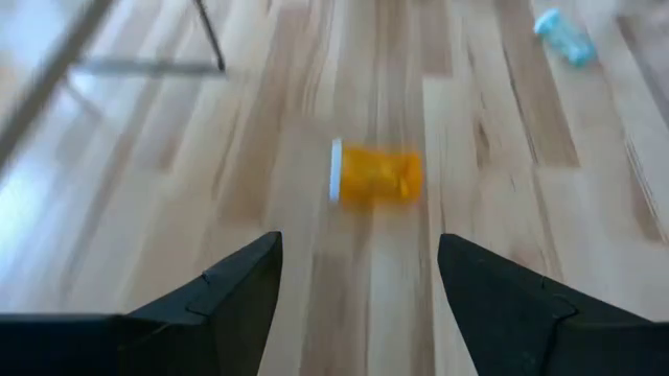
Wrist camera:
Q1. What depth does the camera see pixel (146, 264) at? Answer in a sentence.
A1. From the lens, pixel (146, 264) is about 0.258 m away.

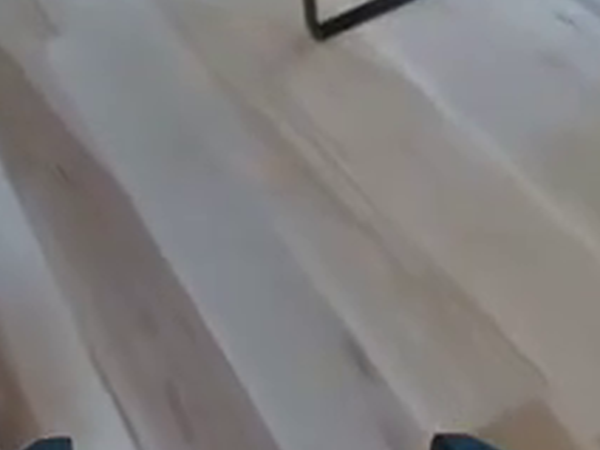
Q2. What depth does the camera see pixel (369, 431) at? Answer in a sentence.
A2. From the lens, pixel (369, 431) is about 0.304 m away.

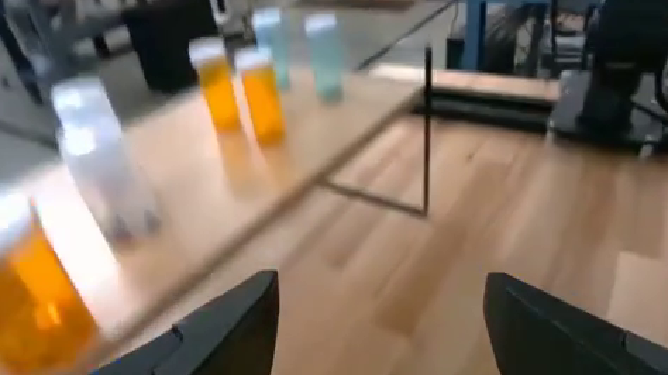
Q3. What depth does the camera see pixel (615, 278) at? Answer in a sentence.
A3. From the lens, pixel (615, 278) is about 0.382 m away.

